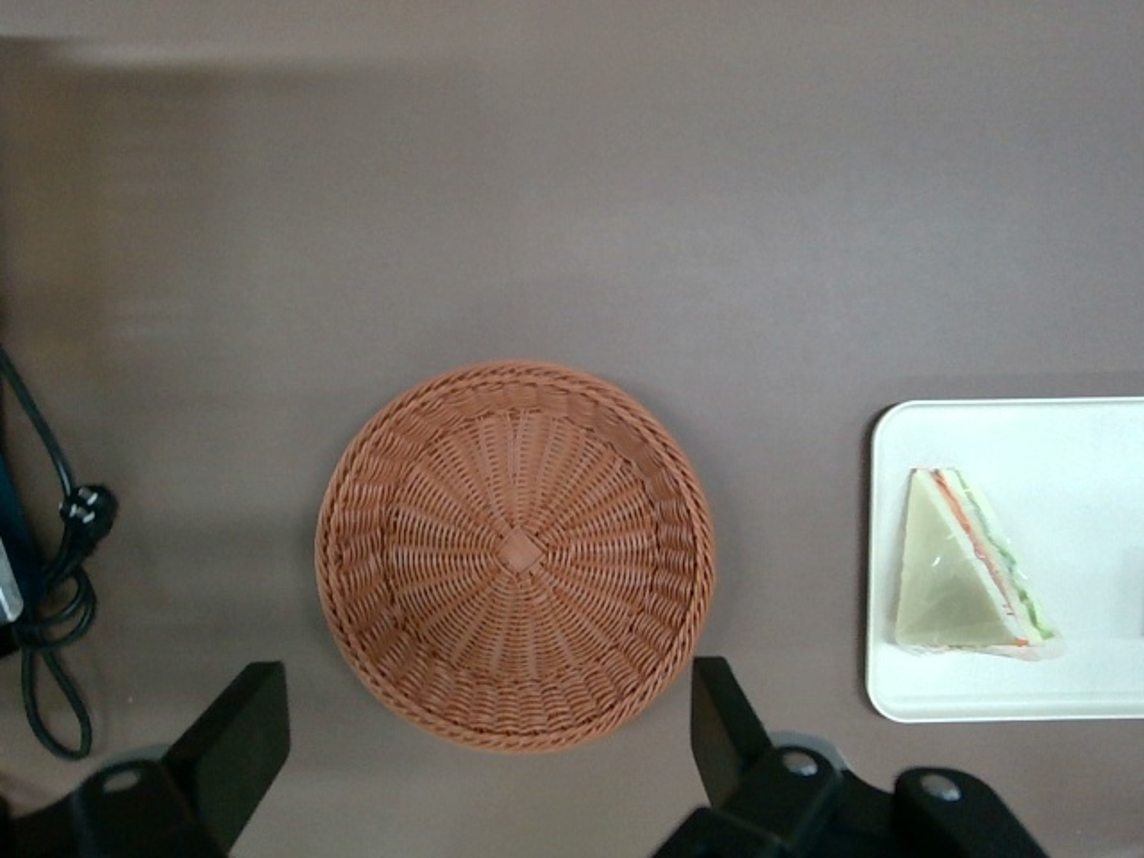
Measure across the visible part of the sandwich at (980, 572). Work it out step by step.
Actual size ≈ 11.7 cm
Opposite edges: (974, 647), (986, 502)
Size in the image = √((986 − 974)² + (647 − 502)²) = 145 px
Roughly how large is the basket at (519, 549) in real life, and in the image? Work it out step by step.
Actual size ≈ 29.1 cm
Opposite edges: (317, 556), (712, 556)
Size in the image = 712 − 317 = 395 px
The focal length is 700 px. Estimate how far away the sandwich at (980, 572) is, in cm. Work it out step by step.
Distance from the camera = focal length × actual size ÷ size in the image = 700 × 11.7 ÷ 145 = 56.5 cm
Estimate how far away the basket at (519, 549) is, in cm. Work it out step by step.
Distance from the camera = focal length × actual size ÷ size in the image = 700 × 29.1 ÷ 395 = 51.6 cm
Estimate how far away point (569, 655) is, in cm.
55.5
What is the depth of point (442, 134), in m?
0.539
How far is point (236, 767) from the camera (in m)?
0.121
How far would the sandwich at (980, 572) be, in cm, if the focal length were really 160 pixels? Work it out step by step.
Distance from the camera = focal length × actual size ÷ size in the image = 160 × 11.7 ÷ 145 = 12.9 cm
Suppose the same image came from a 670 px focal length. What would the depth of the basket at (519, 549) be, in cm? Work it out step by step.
Distance from the camera = focal length × actual size ÷ size in the image = 670 × 29.1 ÷ 395 = 49.4 cm
